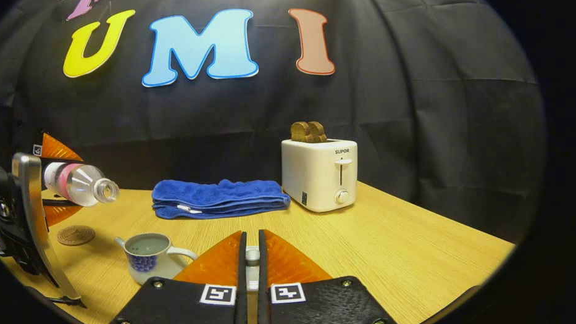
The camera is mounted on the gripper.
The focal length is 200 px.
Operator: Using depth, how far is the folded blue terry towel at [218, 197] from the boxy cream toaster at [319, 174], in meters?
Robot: 0.241 meters.
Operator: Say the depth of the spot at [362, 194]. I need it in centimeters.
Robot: 54.0 centimeters.
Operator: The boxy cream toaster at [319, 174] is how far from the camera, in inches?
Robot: 16.0 inches.
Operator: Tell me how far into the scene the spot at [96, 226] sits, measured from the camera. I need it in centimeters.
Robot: 24.5 centimeters.
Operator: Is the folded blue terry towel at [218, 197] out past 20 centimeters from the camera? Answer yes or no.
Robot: Yes.
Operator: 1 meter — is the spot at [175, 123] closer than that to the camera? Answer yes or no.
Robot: Yes.
